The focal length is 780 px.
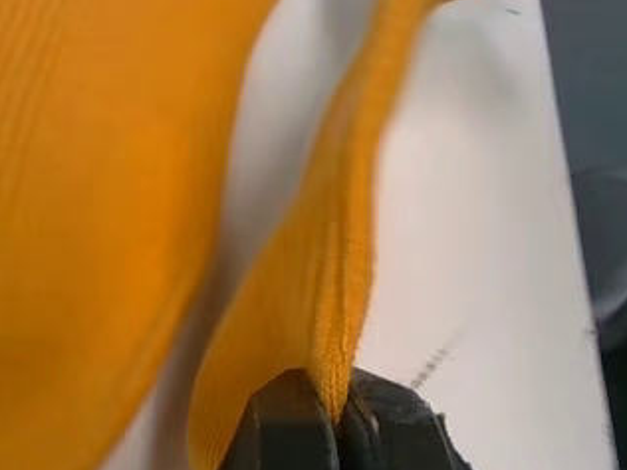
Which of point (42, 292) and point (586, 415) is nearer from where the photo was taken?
point (42, 292)

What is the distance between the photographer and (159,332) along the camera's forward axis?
14.9 centimetres

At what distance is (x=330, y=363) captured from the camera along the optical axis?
83 mm

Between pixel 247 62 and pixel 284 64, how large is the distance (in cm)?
1.1

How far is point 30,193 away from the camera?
0.155m

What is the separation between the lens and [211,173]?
0.176m

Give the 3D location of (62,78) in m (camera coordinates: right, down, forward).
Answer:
(-0.055, -0.034, 0.173)

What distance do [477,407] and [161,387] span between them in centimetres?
6.8

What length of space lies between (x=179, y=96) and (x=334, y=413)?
0.392ft

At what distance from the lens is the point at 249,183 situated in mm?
180

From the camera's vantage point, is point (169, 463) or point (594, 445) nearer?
point (169, 463)

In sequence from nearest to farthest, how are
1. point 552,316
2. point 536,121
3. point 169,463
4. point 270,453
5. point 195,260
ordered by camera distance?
point 270,453
point 169,463
point 195,260
point 552,316
point 536,121

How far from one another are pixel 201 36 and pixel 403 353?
0.300ft

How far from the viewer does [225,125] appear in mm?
186

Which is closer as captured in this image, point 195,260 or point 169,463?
point 169,463

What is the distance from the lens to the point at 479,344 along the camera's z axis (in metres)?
0.177

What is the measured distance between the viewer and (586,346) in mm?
187

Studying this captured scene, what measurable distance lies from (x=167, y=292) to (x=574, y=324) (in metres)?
0.098

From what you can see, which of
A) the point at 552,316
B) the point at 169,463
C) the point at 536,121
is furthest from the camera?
the point at 536,121

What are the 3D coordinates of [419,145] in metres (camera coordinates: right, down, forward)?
(0.027, -0.022, 0.206)

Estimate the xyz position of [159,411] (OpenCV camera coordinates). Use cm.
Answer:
(-2.9, 3.3, 14.2)

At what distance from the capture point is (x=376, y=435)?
73 mm
